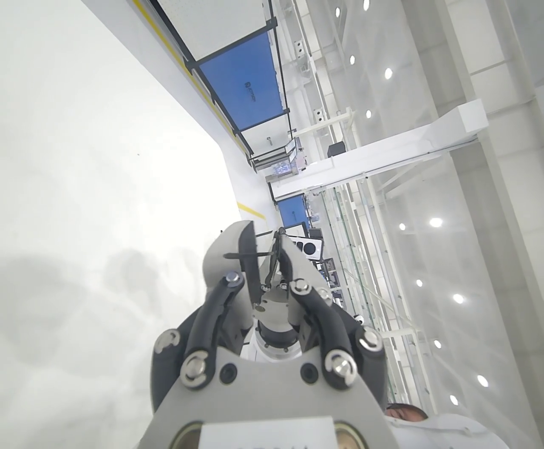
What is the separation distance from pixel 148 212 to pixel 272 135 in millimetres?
3278

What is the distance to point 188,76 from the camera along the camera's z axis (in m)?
1.720

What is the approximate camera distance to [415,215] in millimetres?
3242

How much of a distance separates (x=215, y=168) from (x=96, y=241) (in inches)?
18.65

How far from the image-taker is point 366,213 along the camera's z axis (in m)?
4.454

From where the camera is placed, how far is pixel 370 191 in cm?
416.3

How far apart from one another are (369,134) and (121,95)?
4.412 metres

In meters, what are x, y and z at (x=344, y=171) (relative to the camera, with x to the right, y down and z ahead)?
(1.134, -0.953, 2.867)

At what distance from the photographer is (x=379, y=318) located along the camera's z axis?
4.847 metres

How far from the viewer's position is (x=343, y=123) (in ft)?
13.750

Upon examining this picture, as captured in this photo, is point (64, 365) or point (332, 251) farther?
point (332, 251)

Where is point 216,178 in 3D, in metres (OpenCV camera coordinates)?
(-0.158, -0.180, 0.616)

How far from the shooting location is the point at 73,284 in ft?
0.601

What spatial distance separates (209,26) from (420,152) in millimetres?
2587

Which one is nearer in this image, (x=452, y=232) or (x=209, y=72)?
(x=209, y=72)

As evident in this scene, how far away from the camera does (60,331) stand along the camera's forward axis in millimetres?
162

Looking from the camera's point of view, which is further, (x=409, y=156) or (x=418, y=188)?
(x=418, y=188)
